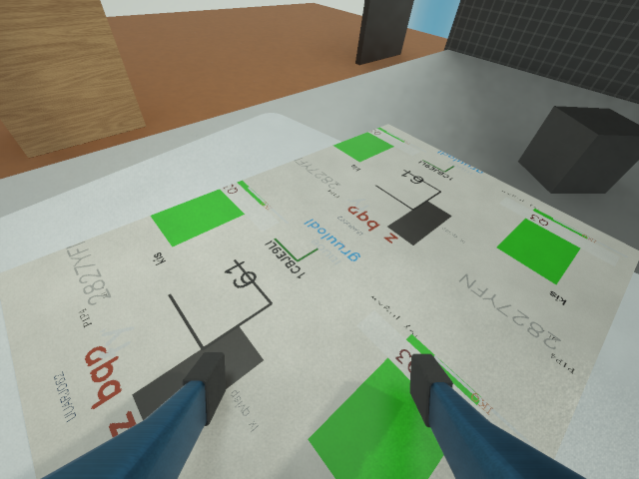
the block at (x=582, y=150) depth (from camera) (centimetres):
20.2
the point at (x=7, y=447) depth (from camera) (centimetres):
9.6
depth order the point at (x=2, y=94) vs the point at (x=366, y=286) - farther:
point at (x=2, y=94)
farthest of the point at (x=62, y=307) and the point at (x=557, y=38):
point at (x=557, y=38)
